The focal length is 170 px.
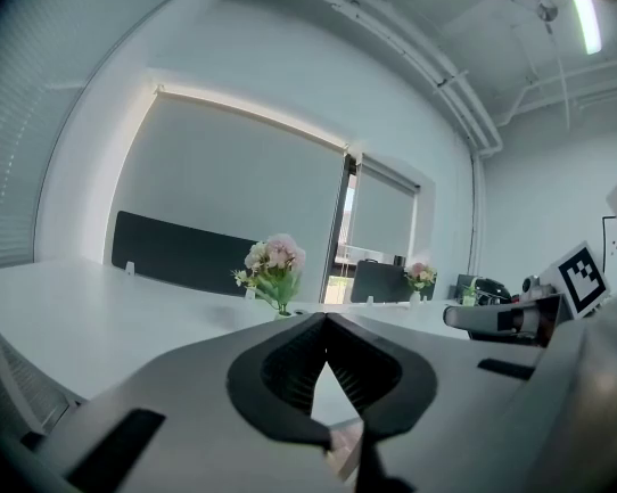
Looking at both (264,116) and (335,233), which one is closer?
(264,116)

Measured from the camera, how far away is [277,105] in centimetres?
75.4

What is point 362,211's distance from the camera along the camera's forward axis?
112.9 cm

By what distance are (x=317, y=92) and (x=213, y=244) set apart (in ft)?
3.287

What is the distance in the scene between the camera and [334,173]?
1003 millimetres

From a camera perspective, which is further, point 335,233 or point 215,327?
point 335,233

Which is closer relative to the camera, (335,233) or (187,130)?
(187,130)

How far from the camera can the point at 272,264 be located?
37.1 cm

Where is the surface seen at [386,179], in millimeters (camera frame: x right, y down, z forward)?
(607, -523, 1196)

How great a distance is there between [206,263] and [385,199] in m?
1.219

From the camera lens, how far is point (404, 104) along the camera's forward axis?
1.048 m

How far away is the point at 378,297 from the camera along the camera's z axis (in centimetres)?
92.1

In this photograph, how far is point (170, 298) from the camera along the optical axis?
1.668ft

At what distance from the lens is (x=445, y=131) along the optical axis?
1288mm

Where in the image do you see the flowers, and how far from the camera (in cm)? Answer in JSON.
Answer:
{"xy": [273, 265], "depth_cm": 37.2}

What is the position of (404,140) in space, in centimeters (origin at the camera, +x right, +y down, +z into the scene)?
(73.2, -81.0, 105.3)

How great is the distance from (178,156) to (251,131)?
0.407 meters

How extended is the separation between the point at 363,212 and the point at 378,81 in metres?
1.104
